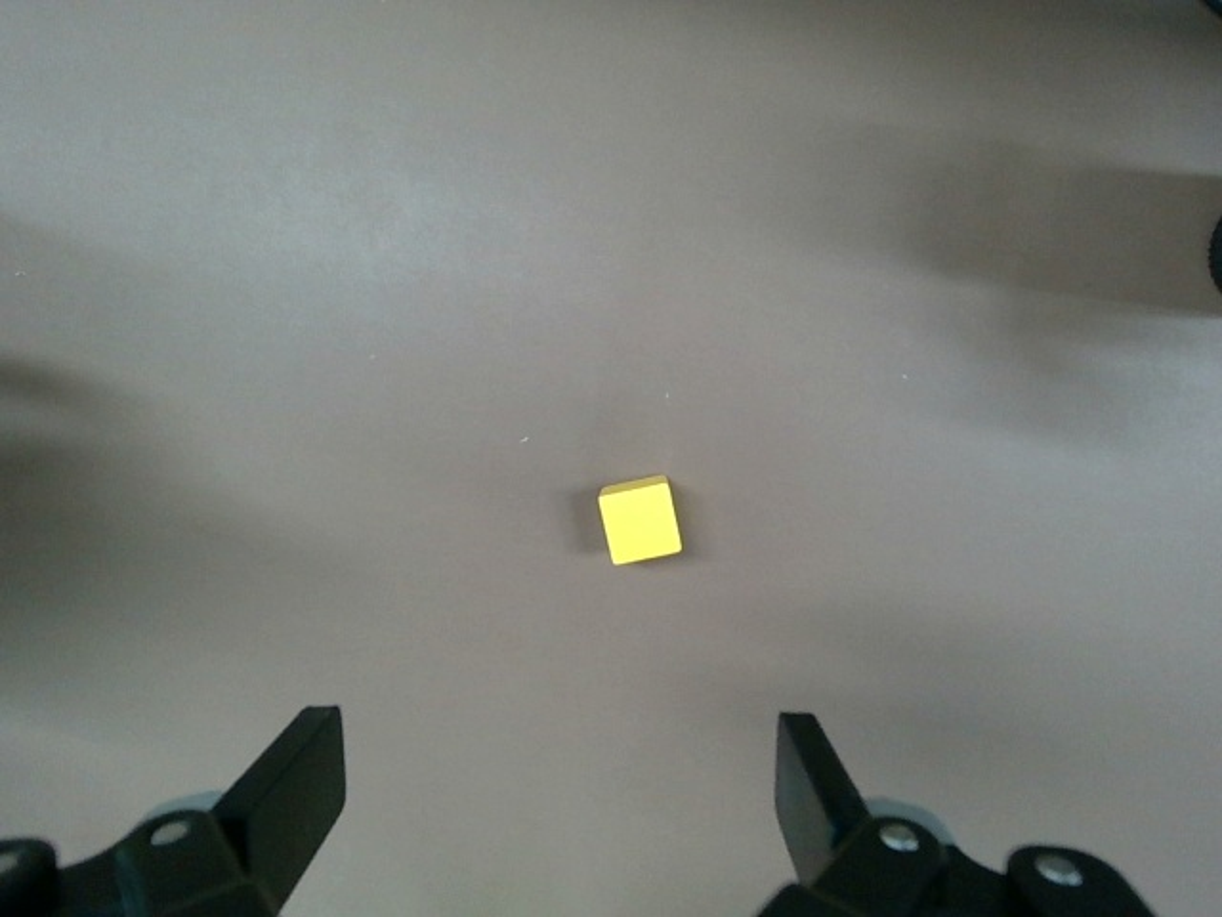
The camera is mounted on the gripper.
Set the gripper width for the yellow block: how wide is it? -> 5.0 cm
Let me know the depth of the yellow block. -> 51.2 cm
